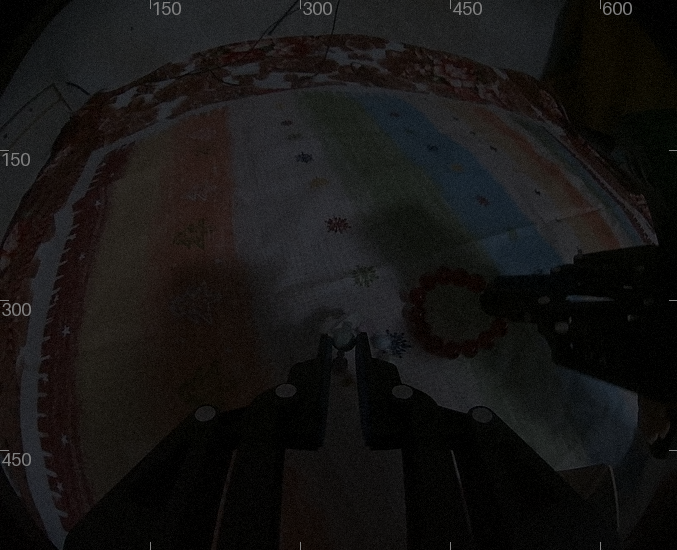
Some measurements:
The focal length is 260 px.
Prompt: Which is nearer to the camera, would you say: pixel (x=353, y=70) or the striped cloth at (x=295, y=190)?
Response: The striped cloth at (x=295, y=190) is nearer.

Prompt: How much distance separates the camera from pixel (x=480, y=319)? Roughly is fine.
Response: Pixel (x=480, y=319) sits about 0.19m away.

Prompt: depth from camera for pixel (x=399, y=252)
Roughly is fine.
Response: Estimated at 0.22m.

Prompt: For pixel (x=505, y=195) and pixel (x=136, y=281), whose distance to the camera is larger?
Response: pixel (x=505, y=195)

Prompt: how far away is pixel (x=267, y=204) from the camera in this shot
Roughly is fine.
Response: The camera is 0.24m from pixel (x=267, y=204).

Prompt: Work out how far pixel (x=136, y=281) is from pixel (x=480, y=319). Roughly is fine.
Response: Estimated: 0.30m.

